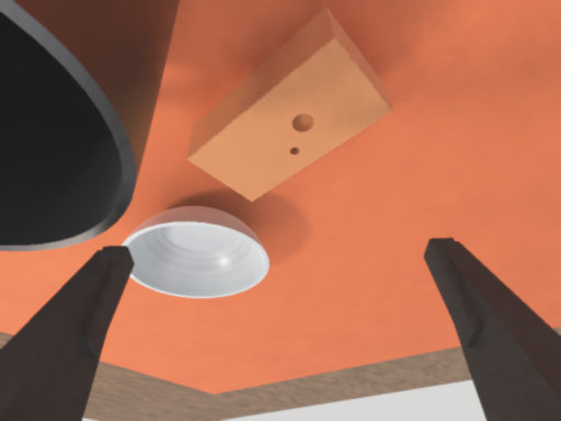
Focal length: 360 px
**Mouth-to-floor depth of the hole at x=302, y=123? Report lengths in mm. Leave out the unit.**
5

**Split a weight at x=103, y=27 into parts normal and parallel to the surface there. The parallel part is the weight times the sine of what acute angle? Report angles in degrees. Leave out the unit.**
89

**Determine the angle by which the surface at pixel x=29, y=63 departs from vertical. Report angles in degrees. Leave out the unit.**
2

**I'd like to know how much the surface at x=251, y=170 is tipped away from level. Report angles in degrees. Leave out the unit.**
0

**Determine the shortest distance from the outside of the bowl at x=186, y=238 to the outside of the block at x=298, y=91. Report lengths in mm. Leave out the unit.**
23

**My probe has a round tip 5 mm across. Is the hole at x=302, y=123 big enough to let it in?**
Yes

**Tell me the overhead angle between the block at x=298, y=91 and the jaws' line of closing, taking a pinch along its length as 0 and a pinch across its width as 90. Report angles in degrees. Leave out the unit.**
41

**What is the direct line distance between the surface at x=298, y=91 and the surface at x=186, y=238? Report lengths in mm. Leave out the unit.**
164

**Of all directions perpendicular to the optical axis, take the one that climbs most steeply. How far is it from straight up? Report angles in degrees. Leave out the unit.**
39

